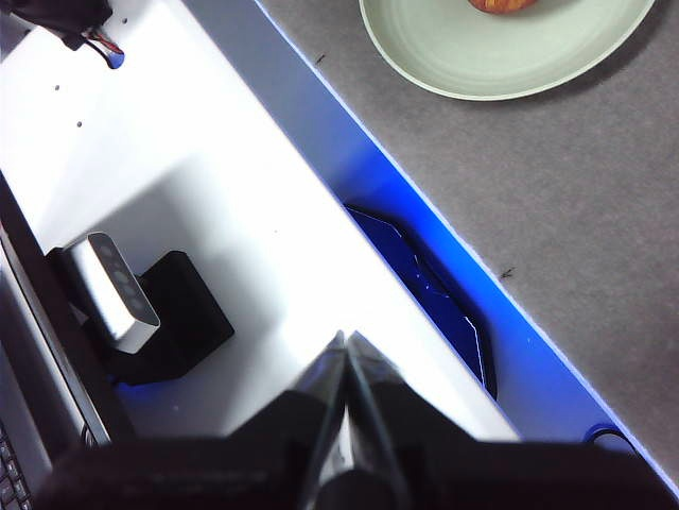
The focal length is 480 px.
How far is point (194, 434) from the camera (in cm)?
37.4
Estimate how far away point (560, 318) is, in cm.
30.6
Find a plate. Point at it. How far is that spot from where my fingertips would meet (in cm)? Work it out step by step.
Where the fingertips would meet: at (347, 345), depth: about 13.4 cm
Plate: at (460, 52), depth: about 34.3 cm
Forward = object depth - fingertip depth = 34.3 - 13.4 = 20.9 cm
Right of the fingertips: about 8.1 cm
Down from the fingertips: about -16.9 cm
Straight-line distance = sqrt(forward^2 + right^2 + down^2) = sqrt(20.9^2 + 8.1^2 + (-16.9)^2) = 28.1 cm
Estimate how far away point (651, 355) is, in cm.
28.9
